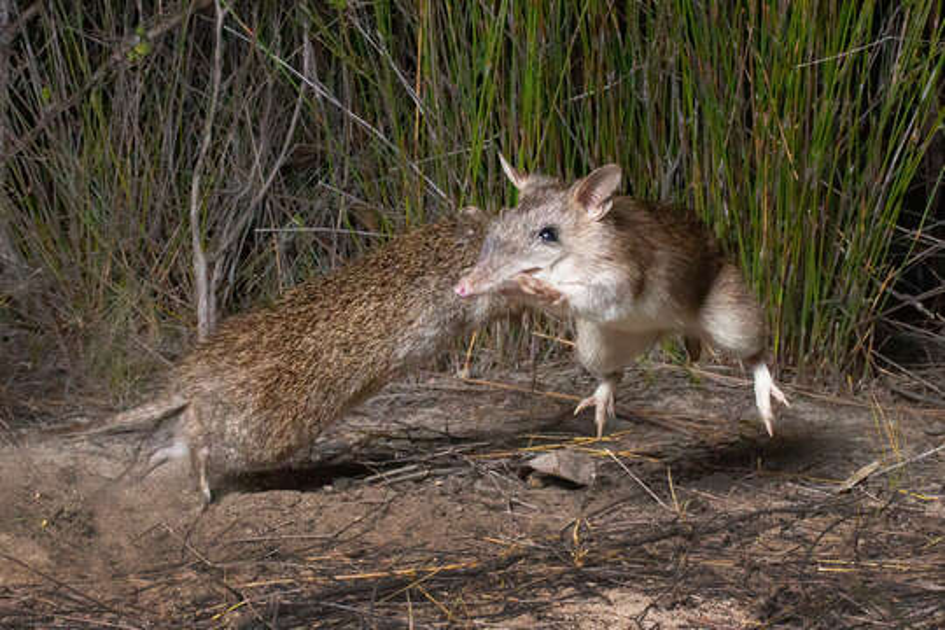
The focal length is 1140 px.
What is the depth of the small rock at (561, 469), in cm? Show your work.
Edge pixels: (528, 460), (596, 477)
Physical span ≈ 23.7 cm
Span in pixels = √((596 − 528)² + (477 − 460)²) = 70 px
Depth = focal length × physical span / span in pixels = 1140 × 23.7 / 70 = 386.0 cm
